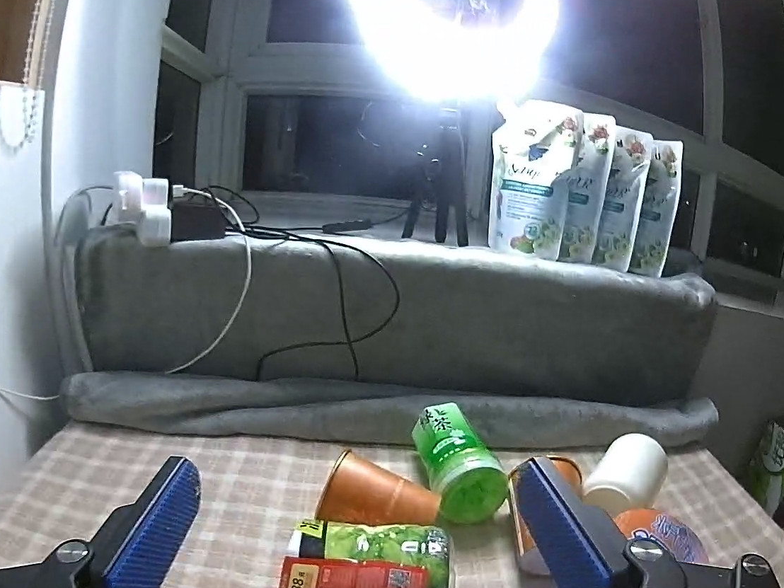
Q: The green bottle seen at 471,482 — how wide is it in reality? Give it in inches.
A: Something like 2.2 in.
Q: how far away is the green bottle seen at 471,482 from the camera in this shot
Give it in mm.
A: The depth is 333 mm.
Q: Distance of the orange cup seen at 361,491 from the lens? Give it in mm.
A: The camera is 304 mm from the orange cup seen at 361,491.
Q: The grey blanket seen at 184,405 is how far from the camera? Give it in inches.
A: The camera is 17.1 in from the grey blanket seen at 184,405.
